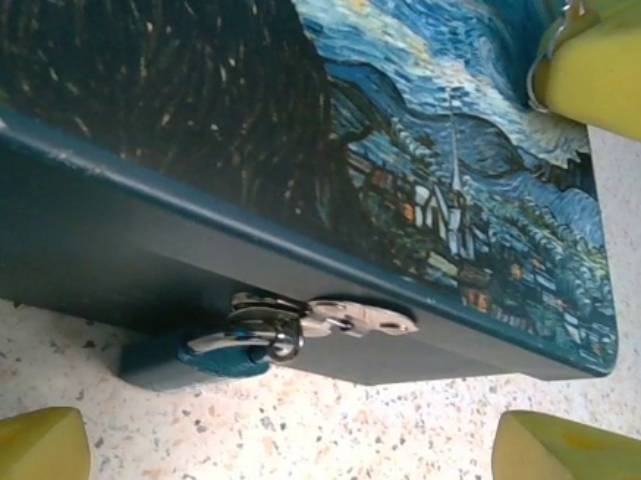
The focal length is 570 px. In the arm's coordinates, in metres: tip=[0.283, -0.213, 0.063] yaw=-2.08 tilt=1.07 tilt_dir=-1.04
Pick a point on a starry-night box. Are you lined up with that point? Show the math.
Starry-night box: at (295, 69)
Going straight down, the gripper lands at: (131, 444)
Gap right in the picture ≈ -0.020 m (as if seen from straight overhead; perspective puts the point's pixel right of the landing spot)
Gap up in the picture ≈ 0.051 m
Picture right, in the arm's axes = (cos(yaw), sin(yaw)) = (cos(-2.08), sin(-2.08)) = (-0.487, -0.873)
Picture up, in the arm's axes = (-sin(yaw), cos(yaw)) = (0.873, -0.487)
Move = gap right · picture right + gap up · picture up = -0.020 · (-0.487, -0.873) + 0.051 · (0.873, -0.487) = (0.054, -0.007) m
New position = tip + move = (0.283, -0.213) + (0.054, -0.007) = (0.337, -0.220) m
Length of the move = √(0.054² + (-0.007)²) = 0.054 m
Lined up (within 0.02 m)? 0.054 ≥ 0.02, so no
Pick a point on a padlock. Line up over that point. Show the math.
Padlock: at (197, 353)
Going straight down, the gripper lands at: (131, 444)
Gap right in the picture ≈ -0.005 m (as if seen from straight overhead; perspective puts the point's pixel right of the landing spot)
Gap up in the picture ≈ 0.017 m
Picture right, in the arm's axes = (cos(yaw), sin(yaw)) = (cos(-2.08), sin(-2.08)) = (-0.487, -0.873)
Picture up, in the arm's axes = (-sin(yaw), cos(yaw)) = (0.873, -0.487)
Move = gap right · picture right + gap up · picture up = -0.005 · (-0.487, -0.873) + 0.017 · (0.873, -0.487) = (0.017, -0.004) m
New position = tip + move = (0.283, -0.213) + (0.017, -0.004) = (0.300, -0.217) m
Length of the move = √(0.017² + (-0.004)²) = 0.017 m
Lined up before moving (within 0.02 m)? 0.017 < 0.02, so yes
